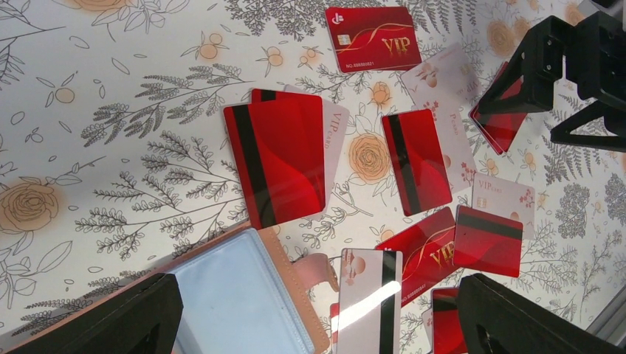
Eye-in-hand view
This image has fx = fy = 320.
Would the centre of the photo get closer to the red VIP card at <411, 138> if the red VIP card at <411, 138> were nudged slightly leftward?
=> yes
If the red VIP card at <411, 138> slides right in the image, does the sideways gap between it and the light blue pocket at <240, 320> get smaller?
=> no
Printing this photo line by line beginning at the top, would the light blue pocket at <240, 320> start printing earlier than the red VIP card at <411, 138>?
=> no
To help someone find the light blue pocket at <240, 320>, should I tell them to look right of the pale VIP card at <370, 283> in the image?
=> no
